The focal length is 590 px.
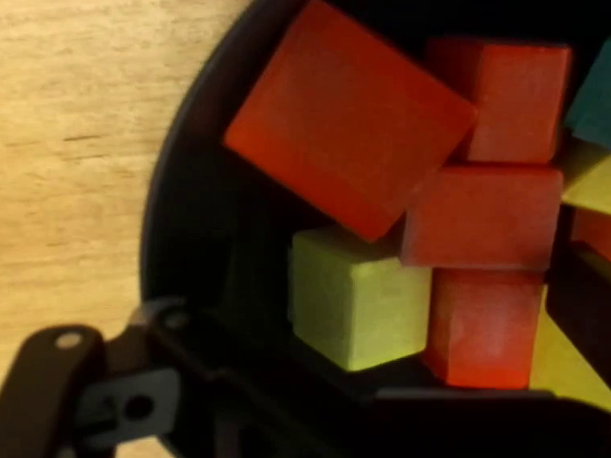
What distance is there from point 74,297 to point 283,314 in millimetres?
74

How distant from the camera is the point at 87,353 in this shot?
10.2cm

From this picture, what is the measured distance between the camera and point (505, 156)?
0.145 meters

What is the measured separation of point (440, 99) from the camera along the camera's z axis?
0.134 metres

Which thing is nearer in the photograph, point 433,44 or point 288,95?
point 288,95

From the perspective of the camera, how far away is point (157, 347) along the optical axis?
0.110 m

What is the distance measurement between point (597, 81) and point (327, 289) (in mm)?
85

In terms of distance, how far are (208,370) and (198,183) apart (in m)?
0.056

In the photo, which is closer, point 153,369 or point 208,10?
point 153,369

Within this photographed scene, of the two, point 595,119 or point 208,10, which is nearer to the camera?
point 595,119

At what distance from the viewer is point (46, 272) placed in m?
0.197

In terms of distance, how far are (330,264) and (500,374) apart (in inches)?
2.18

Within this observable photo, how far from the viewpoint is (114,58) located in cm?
17.3

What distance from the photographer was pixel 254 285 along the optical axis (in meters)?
0.176

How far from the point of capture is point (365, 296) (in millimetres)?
156

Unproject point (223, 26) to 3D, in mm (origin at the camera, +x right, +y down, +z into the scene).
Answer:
(-24, -59, 170)

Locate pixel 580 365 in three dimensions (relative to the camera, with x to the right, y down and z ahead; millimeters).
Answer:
(77, 38, 169)

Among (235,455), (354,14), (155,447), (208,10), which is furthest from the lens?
(155,447)

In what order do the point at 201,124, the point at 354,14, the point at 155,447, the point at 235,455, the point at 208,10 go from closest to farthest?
the point at 235,455 → the point at 201,124 → the point at 354,14 → the point at 208,10 → the point at 155,447

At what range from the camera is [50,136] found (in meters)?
0.181

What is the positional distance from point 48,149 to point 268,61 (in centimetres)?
8.9

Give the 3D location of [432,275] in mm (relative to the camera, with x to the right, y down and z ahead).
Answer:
(35, 13, 162)

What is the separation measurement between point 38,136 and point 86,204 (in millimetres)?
26
